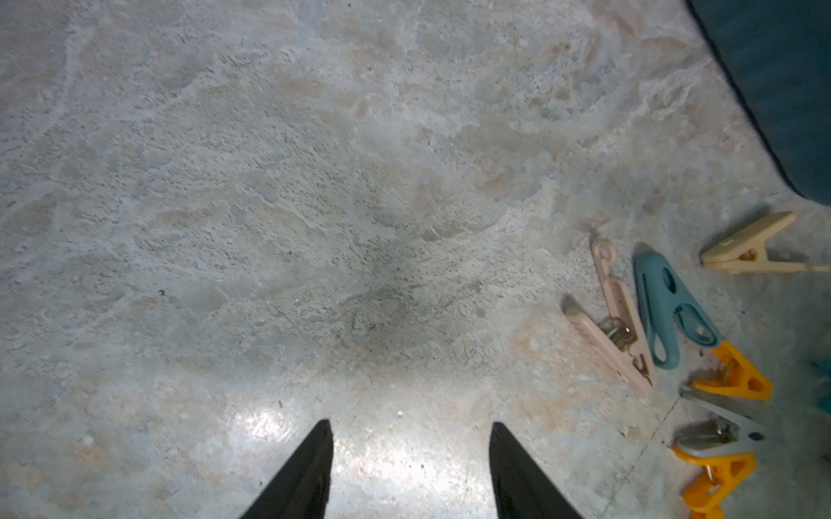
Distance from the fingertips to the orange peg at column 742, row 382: 20cm.
